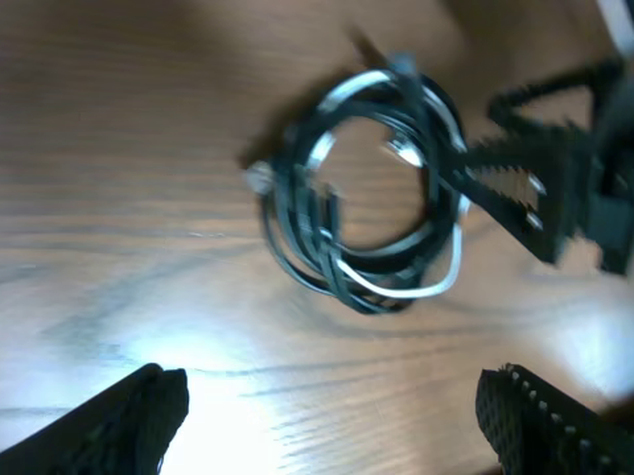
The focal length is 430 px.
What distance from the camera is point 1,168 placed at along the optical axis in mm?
191

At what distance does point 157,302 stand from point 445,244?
0.178 metres

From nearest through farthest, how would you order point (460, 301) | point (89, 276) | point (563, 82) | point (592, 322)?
1. point (89, 276)
2. point (563, 82)
3. point (460, 301)
4. point (592, 322)

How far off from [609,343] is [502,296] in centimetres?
15.6

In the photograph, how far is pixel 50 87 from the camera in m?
0.196

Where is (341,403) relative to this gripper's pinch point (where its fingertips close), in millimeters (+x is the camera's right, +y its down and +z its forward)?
(13, 71, 175)

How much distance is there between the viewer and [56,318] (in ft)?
0.665

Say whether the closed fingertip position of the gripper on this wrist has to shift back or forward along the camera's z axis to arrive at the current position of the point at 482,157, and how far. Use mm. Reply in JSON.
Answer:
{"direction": "forward", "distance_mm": 105}

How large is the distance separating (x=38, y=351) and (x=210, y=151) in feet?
0.408

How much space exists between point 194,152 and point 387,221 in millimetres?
125

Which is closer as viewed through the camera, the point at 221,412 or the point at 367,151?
the point at 221,412

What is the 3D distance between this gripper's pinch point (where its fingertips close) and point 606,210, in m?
0.149

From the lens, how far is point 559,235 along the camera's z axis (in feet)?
0.598

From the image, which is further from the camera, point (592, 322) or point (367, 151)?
point (592, 322)

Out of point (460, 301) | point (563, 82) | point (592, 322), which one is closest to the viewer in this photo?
point (563, 82)

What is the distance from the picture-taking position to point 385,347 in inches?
11.07

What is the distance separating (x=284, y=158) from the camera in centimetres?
22.9

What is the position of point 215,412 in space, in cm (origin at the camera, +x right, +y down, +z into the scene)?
(-5.5, 9.6, 23.7)

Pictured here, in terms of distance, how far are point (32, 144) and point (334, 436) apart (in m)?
0.229

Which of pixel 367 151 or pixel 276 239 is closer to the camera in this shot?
pixel 276 239

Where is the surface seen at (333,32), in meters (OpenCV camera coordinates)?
(0.010, -0.121, 0.253)

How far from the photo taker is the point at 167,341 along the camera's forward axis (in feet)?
0.734

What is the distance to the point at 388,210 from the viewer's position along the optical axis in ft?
0.907

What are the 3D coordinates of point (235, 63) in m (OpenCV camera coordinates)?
(-0.043, -0.092, 0.230)

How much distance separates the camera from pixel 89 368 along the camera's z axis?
210mm

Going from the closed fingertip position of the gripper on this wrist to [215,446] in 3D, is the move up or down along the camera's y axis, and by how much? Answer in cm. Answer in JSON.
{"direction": "down", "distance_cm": 8.2}

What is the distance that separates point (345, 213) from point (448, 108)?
9.1cm
